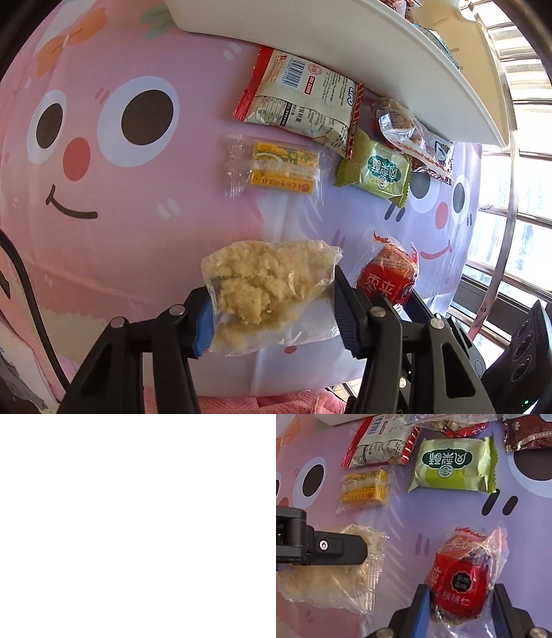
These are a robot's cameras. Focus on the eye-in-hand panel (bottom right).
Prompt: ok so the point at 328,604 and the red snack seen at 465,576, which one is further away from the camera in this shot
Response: the point at 328,604

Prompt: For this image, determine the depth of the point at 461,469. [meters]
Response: approx. 0.16 meters

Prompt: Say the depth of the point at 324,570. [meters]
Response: approx. 0.14 meters

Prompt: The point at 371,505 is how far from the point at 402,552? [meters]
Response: approx. 0.05 meters

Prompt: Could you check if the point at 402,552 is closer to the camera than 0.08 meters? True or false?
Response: false

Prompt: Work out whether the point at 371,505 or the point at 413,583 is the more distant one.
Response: the point at 371,505

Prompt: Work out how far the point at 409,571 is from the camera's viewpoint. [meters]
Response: approx. 0.17 meters

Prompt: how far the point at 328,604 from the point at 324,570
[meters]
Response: approx. 0.02 meters

